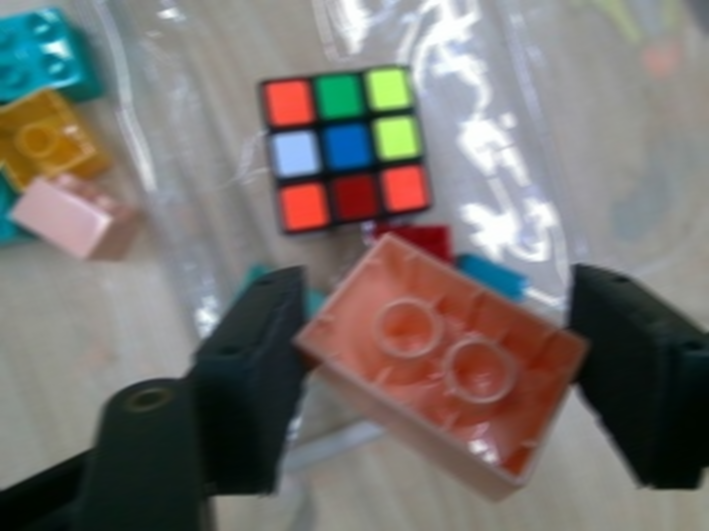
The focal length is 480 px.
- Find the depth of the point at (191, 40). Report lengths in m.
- 0.226 meters.
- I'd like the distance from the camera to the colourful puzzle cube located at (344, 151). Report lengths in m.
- 0.173 meters.
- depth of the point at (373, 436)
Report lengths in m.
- 0.227 meters.
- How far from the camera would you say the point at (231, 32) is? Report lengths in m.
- 0.227 meters.
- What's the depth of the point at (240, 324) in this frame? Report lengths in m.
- 0.077 meters.
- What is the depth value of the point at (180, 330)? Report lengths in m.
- 0.224 meters.
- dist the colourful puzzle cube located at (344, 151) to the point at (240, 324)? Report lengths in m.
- 0.109 meters.
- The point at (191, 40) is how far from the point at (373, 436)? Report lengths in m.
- 0.201 meters.
